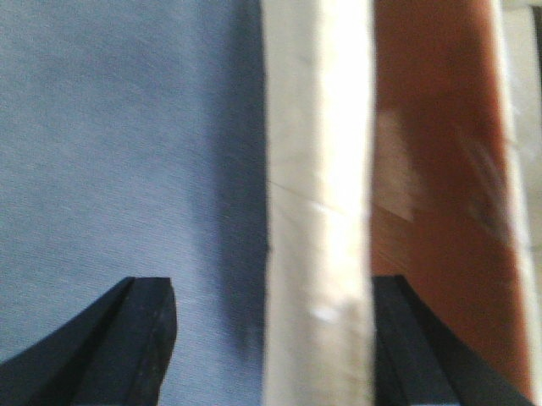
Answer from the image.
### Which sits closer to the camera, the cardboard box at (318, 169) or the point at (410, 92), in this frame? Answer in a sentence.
Between the cardboard box at (318, 169) and the point at (410, 92), the one more in the foreground is the cardboard box at (318, 169).

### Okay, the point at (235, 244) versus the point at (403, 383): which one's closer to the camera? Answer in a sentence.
The point at (235, 244) and the point at (403, 383) differ in depth, and the closer of them is the point at (403, 383).

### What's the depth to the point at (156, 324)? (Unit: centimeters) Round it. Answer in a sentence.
The point at (156, 324) lies at roughly 9 centimetres from the camera.

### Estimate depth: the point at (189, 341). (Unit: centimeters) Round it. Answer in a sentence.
Measured from the camera, the point at (189, 341) is 23 centimetres away.

